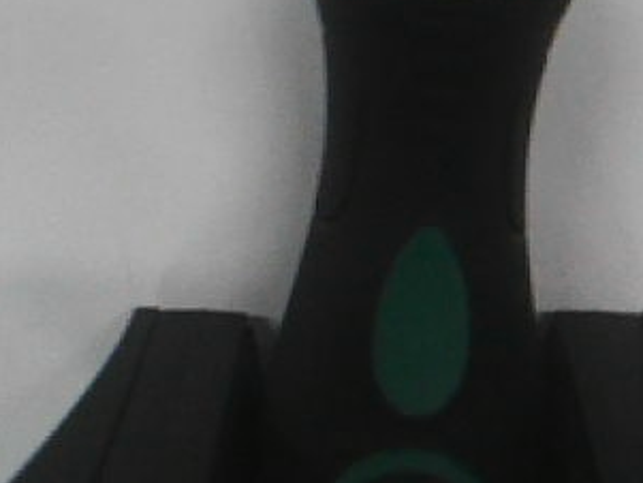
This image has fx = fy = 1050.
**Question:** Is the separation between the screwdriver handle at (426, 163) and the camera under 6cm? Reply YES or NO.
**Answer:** NO.

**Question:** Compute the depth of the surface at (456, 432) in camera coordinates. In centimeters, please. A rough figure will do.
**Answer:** About 10cm.

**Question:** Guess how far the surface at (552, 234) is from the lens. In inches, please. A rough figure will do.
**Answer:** About 5in.

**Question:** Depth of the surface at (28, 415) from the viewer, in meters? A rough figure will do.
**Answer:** About 0.14m.

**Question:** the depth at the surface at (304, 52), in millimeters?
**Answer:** About 124mm.

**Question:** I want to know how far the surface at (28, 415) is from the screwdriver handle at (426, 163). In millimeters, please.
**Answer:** About 69mm.

